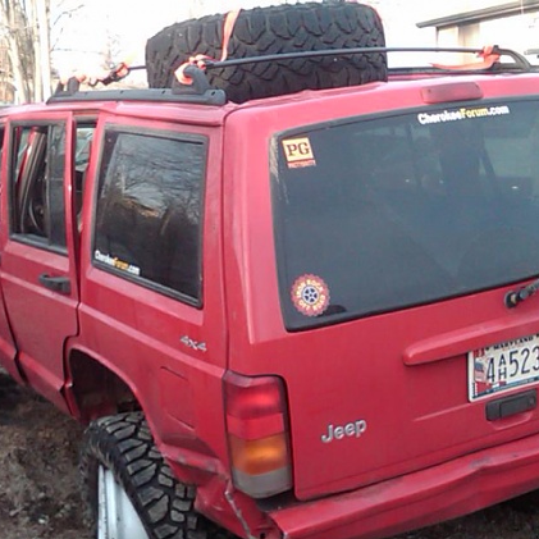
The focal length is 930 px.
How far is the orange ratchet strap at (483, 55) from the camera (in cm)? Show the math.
Edges: (433, 67), (496, 45)
Physical span: about 27.2 cm
Apparent span = sqrt((496 - 433)^2 + (67 - 45)^2) = 67 px
Depth = focal length * physical span / apparent span = 930 * 27.2 / 67 = 377.6 cm
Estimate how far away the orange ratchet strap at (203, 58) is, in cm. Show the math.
Edges: (240, 9), (176, 81)
Physical span: about 34.3 cm
Apparent span = sqrt((240 - 176)^2 + (81 - 9)^2) = 96 px
Depth = focal length * physical span / apparent span = 930 * 34.3 / 96 = 332.3 cm
